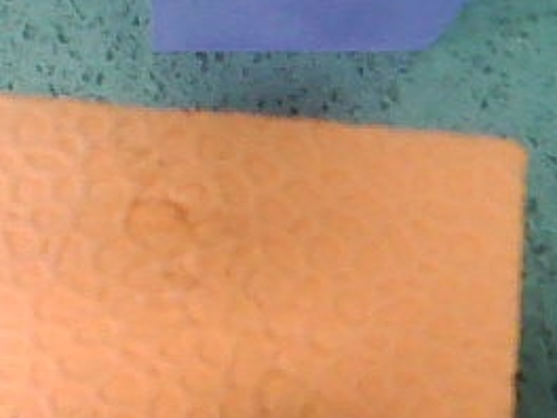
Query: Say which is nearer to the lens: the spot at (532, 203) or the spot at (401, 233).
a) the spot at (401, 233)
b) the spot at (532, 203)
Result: a)
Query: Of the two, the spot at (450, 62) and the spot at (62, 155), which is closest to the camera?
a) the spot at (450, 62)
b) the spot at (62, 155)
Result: b)
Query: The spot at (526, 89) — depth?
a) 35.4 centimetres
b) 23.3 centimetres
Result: b)
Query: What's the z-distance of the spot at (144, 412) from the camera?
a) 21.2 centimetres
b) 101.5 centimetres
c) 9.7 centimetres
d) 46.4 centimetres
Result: c)
